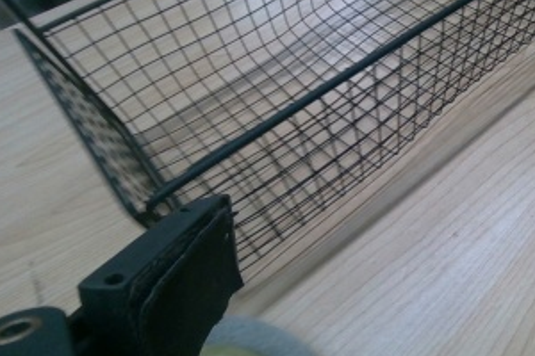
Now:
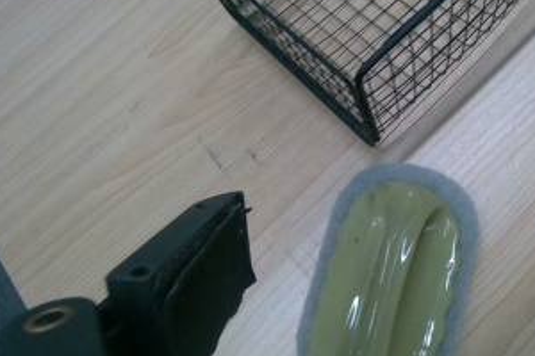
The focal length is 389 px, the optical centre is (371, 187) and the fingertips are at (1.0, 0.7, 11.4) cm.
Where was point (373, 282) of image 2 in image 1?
out of view
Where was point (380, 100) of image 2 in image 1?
[250, 235]
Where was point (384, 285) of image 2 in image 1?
out of view
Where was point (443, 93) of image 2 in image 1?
[325, 231]
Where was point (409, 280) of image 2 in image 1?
out of view
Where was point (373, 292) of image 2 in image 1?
out of view
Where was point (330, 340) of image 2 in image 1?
out of view
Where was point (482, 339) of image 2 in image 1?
out of view
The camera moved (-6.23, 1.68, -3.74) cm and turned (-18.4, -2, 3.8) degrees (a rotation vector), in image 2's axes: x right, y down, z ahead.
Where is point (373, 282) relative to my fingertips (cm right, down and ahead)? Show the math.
Match in image 1: out of view, so can't triangulate
Estimated depth ~ 18.8 cm
Right of the camera = (x - centre x) * depth / focal length = (373 - 371) * 18.8 / 389 = 0.1 cm
Down from the camera = (y - centre y) * depth / focal length = (282 - 187) * 18.8 / 389 = 4.6 cm
From the fingertips = (right, down, depth) - fingertips = (0.1, 4.6, 18.8) - (1.0, 0.7, 11.4) = (-0.9, 3.9, 7.4) cm
Between the fingers? no
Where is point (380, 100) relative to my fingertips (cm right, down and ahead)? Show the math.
Match in image 1: (250, 235)
Lens distortion: small
Without the rotation = (250, 235) rotated by (18.4, 2, -3.8) degrees = (263, 117)
Disparity in x = 263 - 380 = -117 px
Pixels from centre = 263 - 371 = -108 px
Depth = (focal length * move right - pixels from centre * move ahead) / disparity = (389 * (-6.23) - (-108) * (-3.74)) / (-117) = (-2423.47 - 403.92) / (-117) = -2827.39 / (-117) = 24.2 cm
Right of the camera = (x - centre x) * depth / focal length = (380 - 371) * 24.2 / 389 = 0.6 cm
Down from the camera = (y - centre y) * depth / focal length = (100 - 187) * 24.2 / 389 = -5.4 cm
From the fingertips = (right, down, depth) - fingertips = (0.6, -5.4, 24.2) - (1.0, 0.7, 11.4) = (-0.4, -6.1, 12.8) cm
Between the fingers? no
